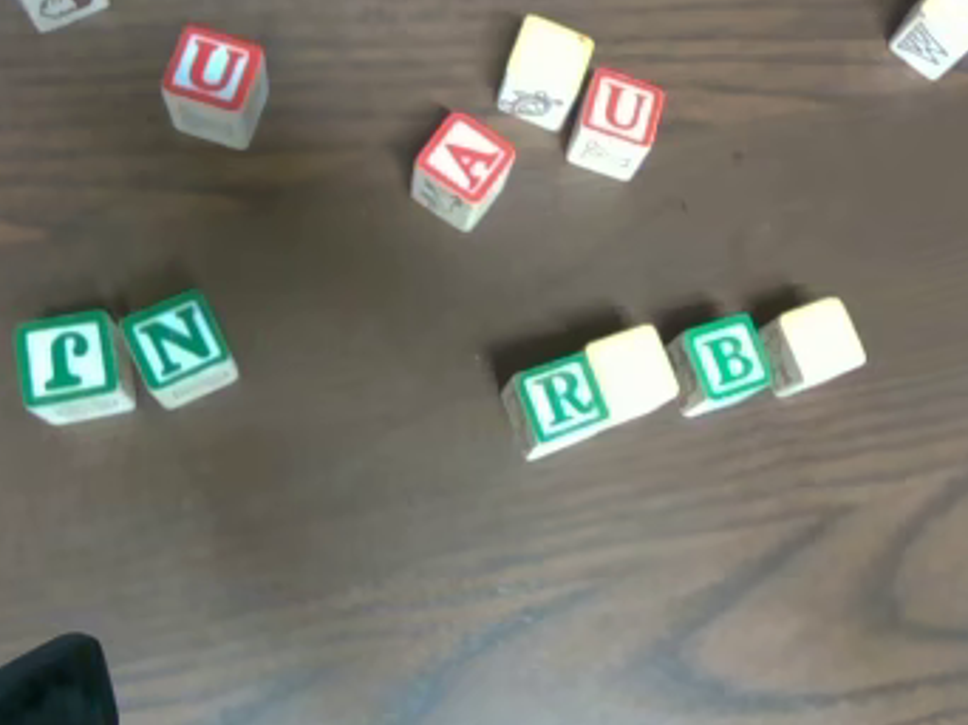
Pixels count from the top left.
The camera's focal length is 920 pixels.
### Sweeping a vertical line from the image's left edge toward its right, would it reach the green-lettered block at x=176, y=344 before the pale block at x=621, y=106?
yes

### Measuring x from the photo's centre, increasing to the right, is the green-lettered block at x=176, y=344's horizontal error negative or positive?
negative

